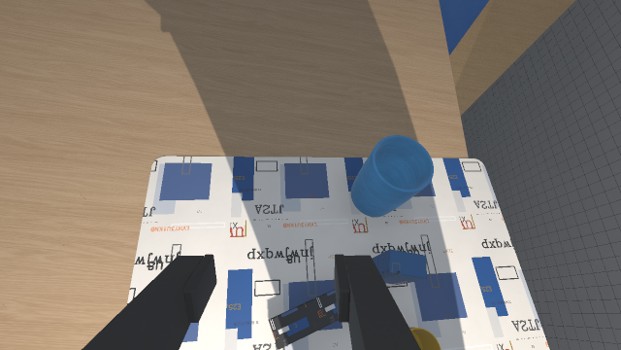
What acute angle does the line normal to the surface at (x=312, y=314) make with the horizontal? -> approx. 90°
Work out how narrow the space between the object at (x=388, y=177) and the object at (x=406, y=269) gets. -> approx. 0.06 m
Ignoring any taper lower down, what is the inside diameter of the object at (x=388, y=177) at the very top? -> approx. 0.07 m
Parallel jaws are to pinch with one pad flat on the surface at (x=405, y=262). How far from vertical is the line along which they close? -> approx. 0°
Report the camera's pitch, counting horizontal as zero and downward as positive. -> approx. 64°
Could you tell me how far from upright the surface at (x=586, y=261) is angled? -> approx. 0°
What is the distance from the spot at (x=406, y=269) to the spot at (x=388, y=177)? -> approx. 0.15 m
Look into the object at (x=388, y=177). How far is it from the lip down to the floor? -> approx. 0.10 m
